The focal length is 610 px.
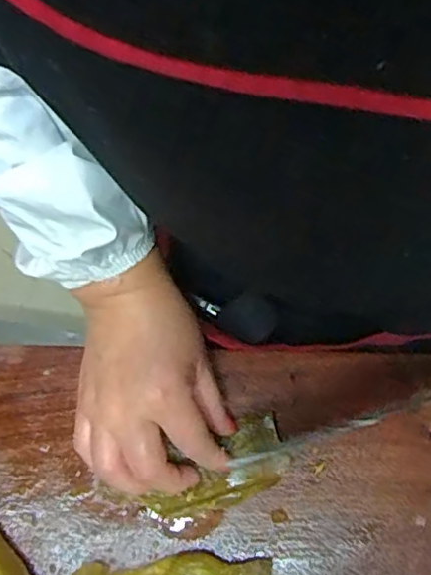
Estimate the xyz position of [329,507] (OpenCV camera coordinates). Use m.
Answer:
(0.076, 0.146, 0.391)

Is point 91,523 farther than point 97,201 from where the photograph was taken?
Yes

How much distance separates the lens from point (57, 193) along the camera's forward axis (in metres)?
0.32

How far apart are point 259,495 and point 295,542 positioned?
3.8 centimetres

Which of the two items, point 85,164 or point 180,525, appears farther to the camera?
point 180,525

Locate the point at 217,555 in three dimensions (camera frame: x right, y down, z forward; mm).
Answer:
(2, 173, 379)

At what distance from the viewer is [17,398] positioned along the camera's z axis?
16.18 inches

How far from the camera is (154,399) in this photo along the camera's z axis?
0.34 m

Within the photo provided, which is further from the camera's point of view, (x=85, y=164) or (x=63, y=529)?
(x=63, y=529)

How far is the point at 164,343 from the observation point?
13.97 inches

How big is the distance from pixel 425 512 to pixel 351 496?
50 mm

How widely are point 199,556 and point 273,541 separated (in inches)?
1.97

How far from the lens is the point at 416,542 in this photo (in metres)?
0.38

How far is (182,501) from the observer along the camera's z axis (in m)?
0.39

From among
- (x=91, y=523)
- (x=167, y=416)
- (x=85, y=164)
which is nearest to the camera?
(x=85, y=164)

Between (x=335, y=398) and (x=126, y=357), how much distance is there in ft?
0.49

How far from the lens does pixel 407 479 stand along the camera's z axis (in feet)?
1.29

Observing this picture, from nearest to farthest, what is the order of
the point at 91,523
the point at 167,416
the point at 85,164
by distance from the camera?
the point at 85,164 → the point at 167,416 → the point at 91,523

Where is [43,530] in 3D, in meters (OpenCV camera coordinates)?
(-0.112, 0.158, 0.385)

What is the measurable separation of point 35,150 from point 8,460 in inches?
8.18

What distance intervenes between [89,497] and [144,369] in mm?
109

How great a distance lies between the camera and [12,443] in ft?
1.32

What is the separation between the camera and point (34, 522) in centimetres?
38.6
